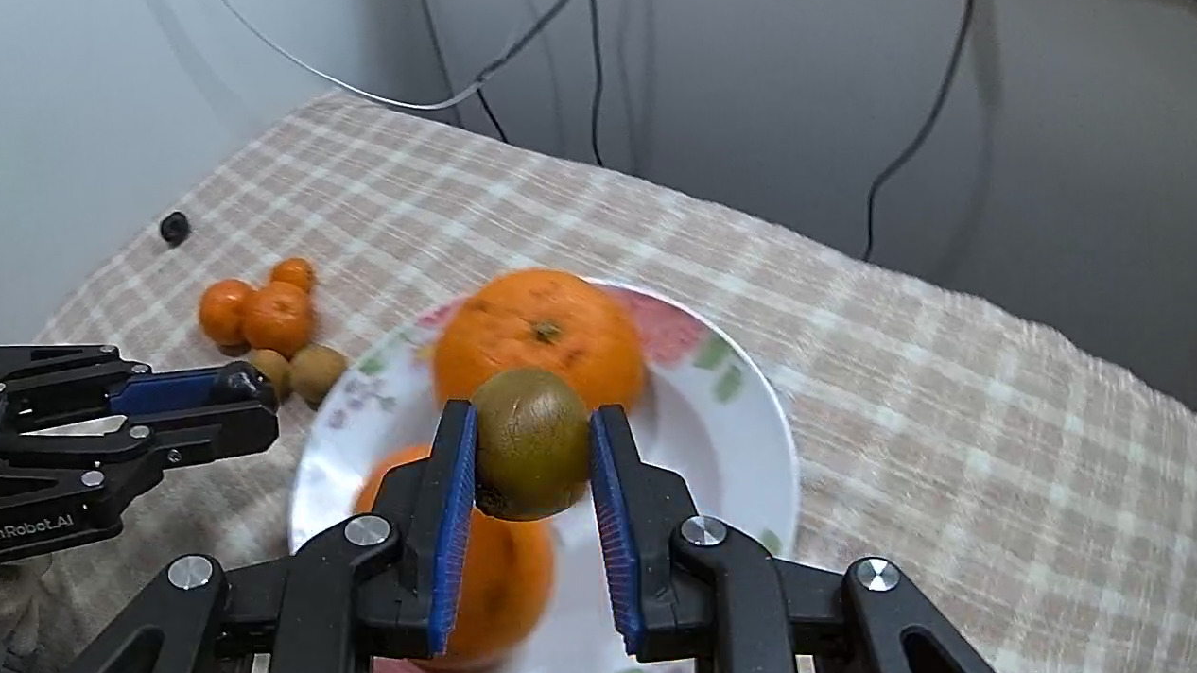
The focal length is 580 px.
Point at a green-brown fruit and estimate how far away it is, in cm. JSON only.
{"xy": [530, 454], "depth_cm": 11.7}
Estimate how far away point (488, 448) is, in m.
0.118
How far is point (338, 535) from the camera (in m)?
0.077
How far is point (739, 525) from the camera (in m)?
0.169
